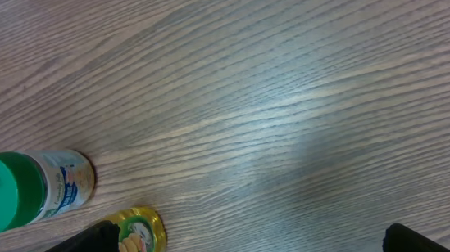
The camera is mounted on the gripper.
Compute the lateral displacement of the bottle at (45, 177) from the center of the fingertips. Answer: Left by 18.6 centimetres
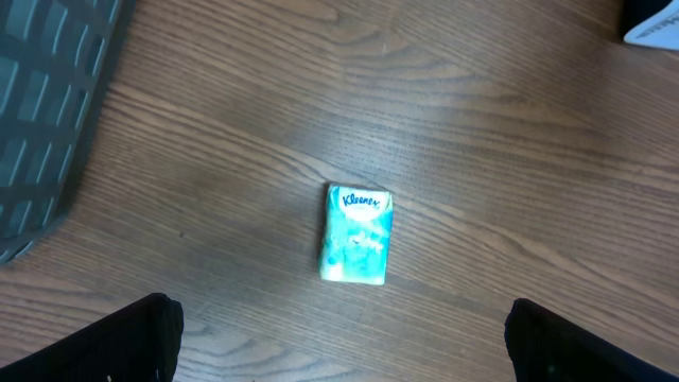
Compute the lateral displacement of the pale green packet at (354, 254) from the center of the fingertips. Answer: Right by 1.1 centimetres
